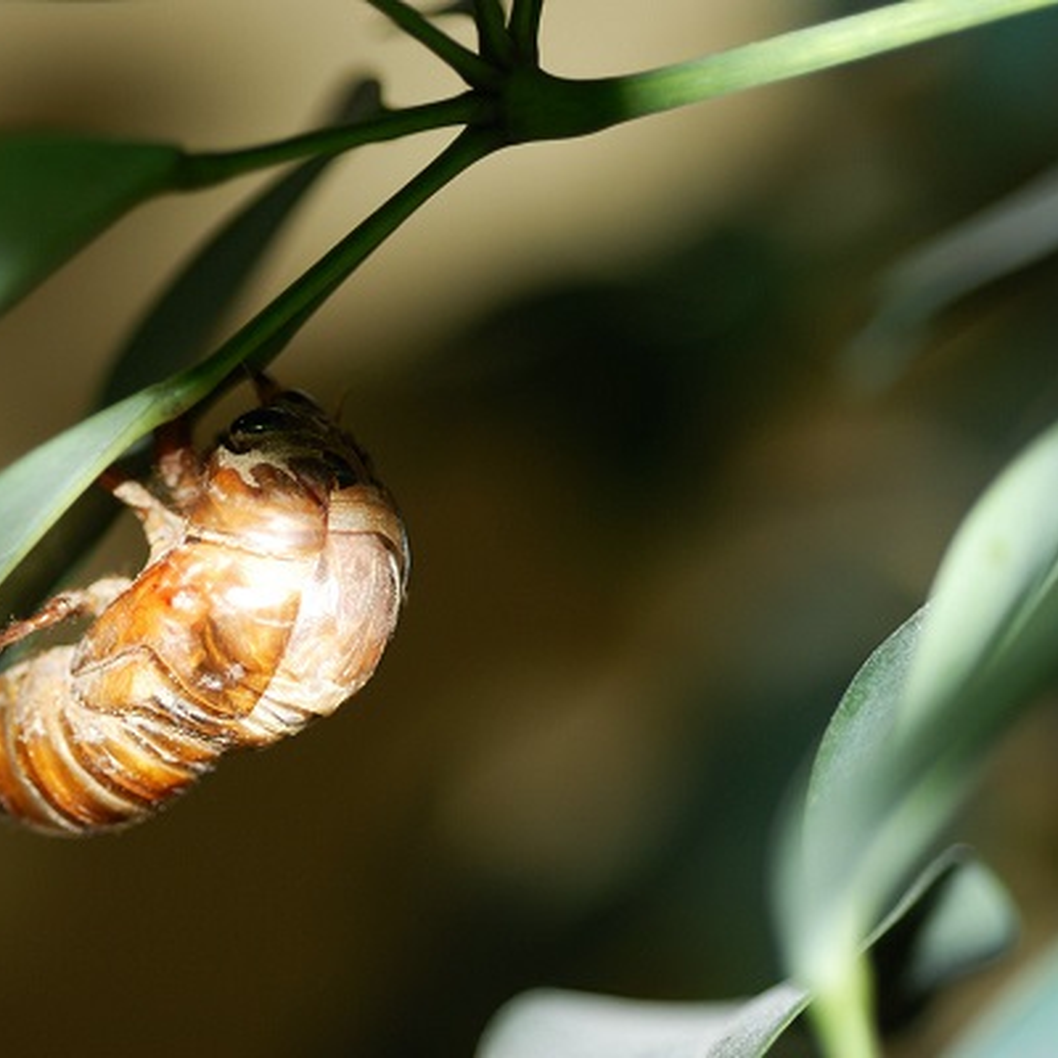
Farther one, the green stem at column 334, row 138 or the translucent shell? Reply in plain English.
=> Of the green stem at column 334, row 138 and the translucent shell, the one with the larger depth is the translucent shell.
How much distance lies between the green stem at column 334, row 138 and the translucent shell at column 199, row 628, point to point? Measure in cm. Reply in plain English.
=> The 3D distance between the green stem at column 334, row 138 and the translucent shell at column 199, row 628 comes to 3.9 centimeters.
